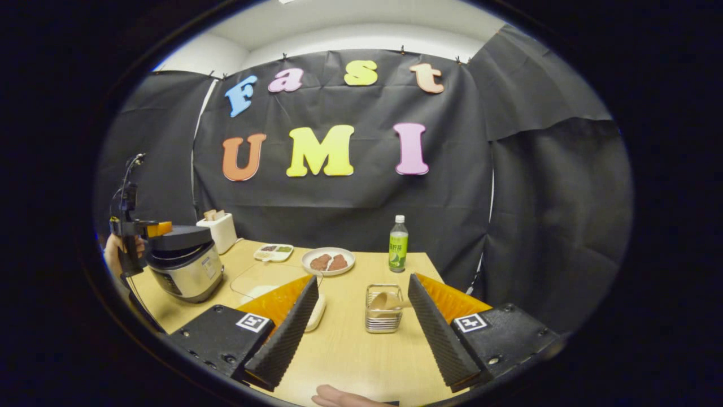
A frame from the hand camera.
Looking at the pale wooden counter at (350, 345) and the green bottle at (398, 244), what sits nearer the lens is the pale wooden counter.
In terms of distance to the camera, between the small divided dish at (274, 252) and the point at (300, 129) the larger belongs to the point at (300, 129).
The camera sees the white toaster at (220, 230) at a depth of 61.9 cm.
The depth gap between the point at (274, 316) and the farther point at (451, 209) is 82.5 cm.
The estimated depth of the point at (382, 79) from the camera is 83.6 cm.
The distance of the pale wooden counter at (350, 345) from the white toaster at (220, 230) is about 71.9 cm.
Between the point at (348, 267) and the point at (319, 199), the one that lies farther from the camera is the point at (319, 199).
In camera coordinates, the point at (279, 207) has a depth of 91.2 cm.
